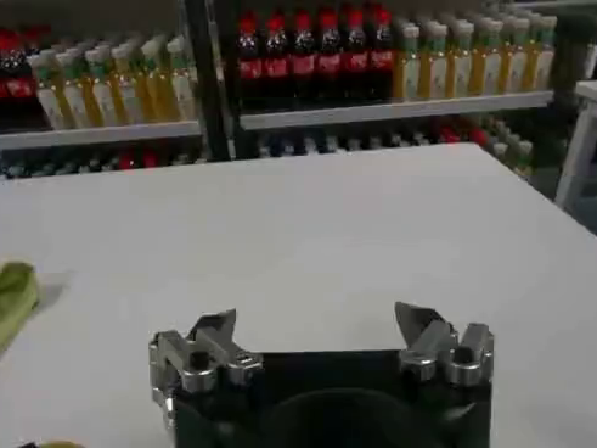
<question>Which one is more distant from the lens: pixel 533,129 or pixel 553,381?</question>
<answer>pixel 533,129</answer>
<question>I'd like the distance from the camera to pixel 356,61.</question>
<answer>about 108.5 cm</answer>
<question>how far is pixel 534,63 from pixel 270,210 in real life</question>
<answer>about 99.1 cm</answer>
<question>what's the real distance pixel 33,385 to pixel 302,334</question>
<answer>about 20.7 cm</answer>
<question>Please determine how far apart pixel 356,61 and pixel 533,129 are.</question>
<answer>about 63.1 cm</answer>
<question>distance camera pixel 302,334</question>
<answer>about 33.0 cm</answer>
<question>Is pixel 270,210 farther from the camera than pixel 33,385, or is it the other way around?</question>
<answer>pixel 270,210</answer>
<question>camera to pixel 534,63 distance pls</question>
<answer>about 109.5 cm</answer>
